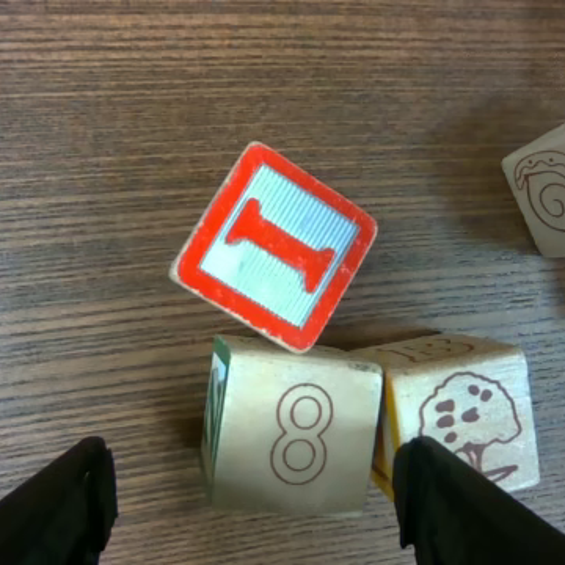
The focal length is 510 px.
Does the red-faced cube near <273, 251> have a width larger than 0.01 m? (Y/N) Y.
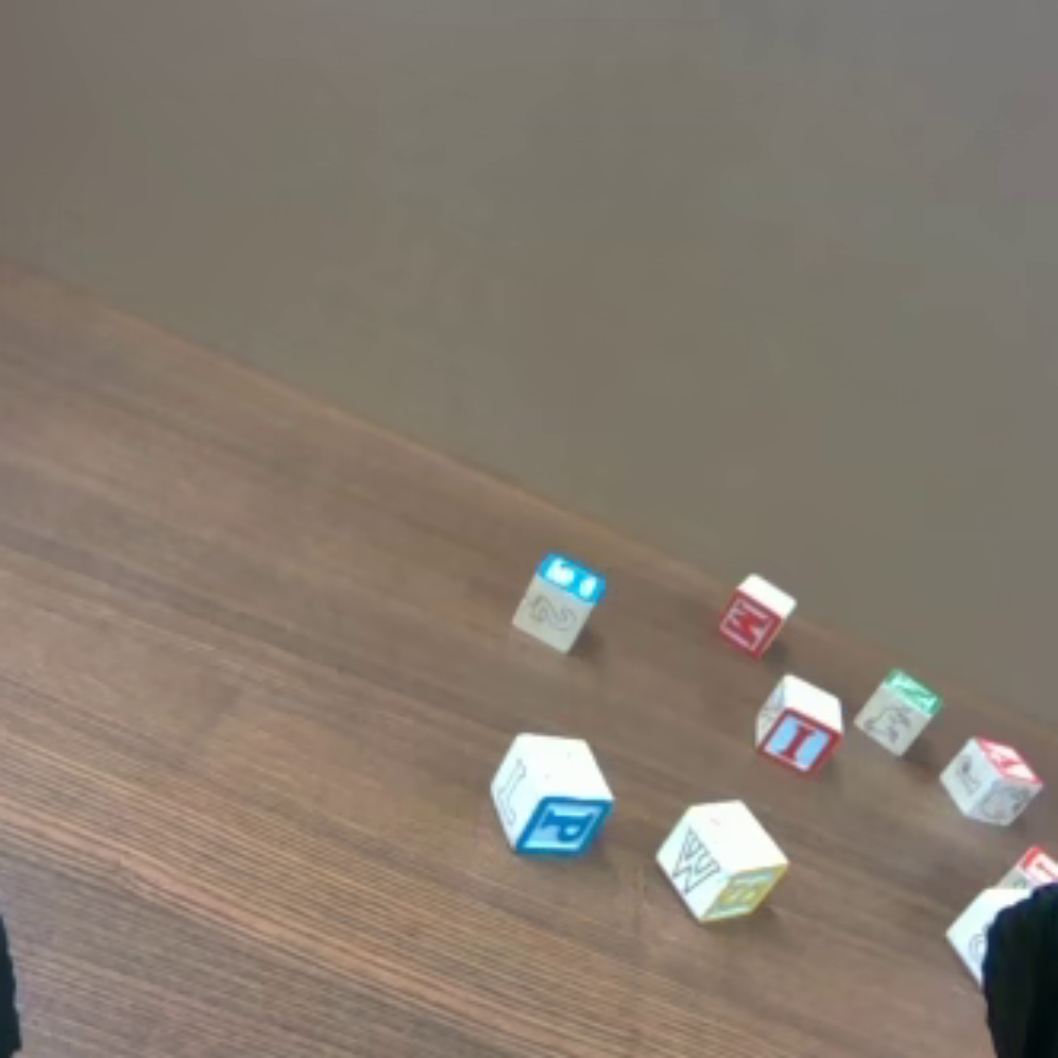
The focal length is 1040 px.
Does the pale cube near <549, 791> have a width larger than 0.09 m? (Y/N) N.
